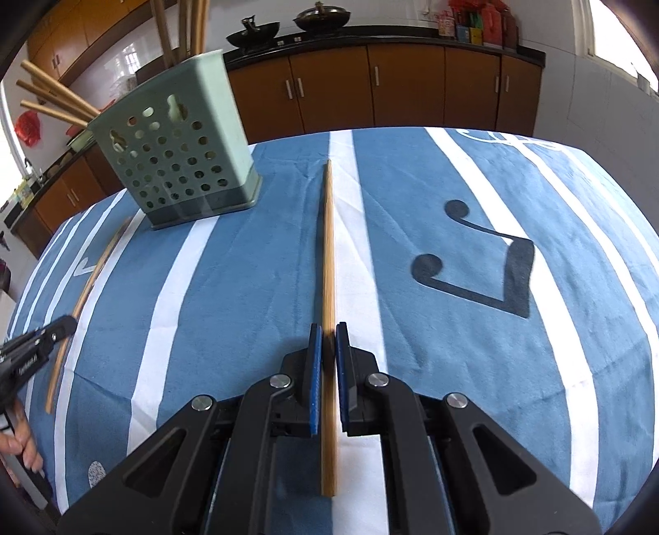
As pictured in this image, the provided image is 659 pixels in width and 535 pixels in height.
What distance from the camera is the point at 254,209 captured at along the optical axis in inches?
8.34

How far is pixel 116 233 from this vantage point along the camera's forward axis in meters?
0.242

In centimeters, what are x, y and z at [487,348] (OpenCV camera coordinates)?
(8.3, 4.3, 11.0)

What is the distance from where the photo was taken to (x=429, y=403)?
0.233 ft

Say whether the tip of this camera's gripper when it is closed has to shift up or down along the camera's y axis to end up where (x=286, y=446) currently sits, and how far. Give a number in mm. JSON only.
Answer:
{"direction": "down", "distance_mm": 46}

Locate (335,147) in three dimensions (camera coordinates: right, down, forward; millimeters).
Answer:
(6, -138, 269)

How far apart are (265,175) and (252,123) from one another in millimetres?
1134

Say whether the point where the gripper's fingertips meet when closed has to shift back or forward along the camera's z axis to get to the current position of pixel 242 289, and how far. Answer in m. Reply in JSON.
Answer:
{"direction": "forward", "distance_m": 0.028}

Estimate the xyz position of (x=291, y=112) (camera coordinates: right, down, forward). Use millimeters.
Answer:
(-189, -776, 1098)

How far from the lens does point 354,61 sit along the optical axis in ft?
2.957

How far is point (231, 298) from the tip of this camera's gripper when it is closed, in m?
0.071

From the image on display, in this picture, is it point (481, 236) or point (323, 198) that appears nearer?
point (481, 236)

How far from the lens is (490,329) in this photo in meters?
0.116

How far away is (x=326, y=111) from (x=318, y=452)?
52.62 inches

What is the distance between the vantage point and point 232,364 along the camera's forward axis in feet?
0.410

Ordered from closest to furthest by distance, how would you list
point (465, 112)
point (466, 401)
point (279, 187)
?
point (466, 401)
point (279, 187)
point (465, 112)

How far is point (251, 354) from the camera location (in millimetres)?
128

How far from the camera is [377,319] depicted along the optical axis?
132mm

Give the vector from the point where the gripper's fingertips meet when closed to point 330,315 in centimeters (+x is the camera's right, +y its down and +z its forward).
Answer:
(-0.1, -1.1, 0.4)

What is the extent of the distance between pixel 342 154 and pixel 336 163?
2.1cm

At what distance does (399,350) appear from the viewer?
11.9cm

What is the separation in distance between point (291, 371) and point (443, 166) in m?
0.234

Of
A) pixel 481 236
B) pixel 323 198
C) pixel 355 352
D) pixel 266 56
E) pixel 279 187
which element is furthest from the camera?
pixel 266 56

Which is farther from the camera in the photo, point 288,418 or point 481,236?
point 481,236

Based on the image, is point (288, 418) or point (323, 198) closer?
point (288, 418)

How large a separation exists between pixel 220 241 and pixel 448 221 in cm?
17.8

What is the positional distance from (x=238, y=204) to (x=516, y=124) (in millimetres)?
1747
